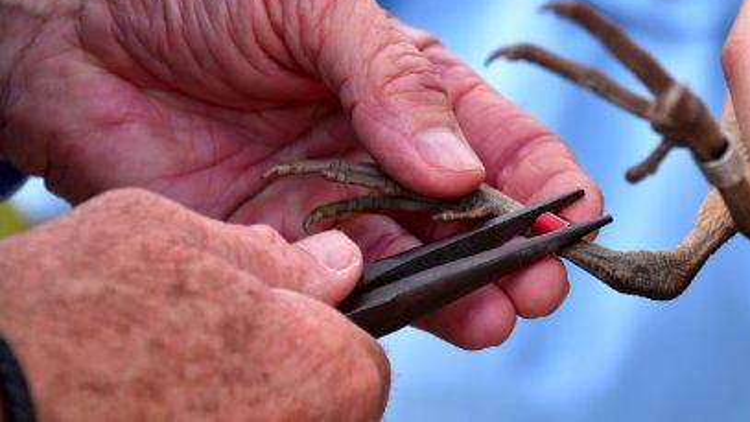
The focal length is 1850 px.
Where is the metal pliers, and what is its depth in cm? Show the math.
Location: (457, 266)
Opposite edges: (345, 314), (609, 216)
Apparent span = √((609 − 345)² + (314 − 216)²) = 282 px
True span ≈ 6.0 cm
Distance = focal length × true span ÷ apparent span = 1850 × 6.0 ÷ 282 = 39.4 cm
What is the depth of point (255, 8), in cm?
44.8
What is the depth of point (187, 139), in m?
0.476
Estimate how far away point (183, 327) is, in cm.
33.5
